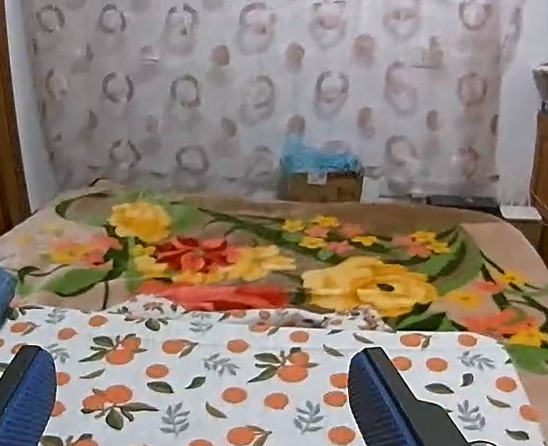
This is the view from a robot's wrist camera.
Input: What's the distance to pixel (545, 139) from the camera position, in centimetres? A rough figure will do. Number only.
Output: 205
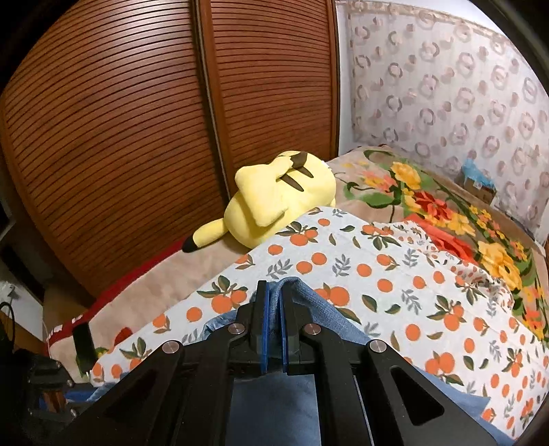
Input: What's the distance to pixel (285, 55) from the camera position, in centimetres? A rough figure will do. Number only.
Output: 65
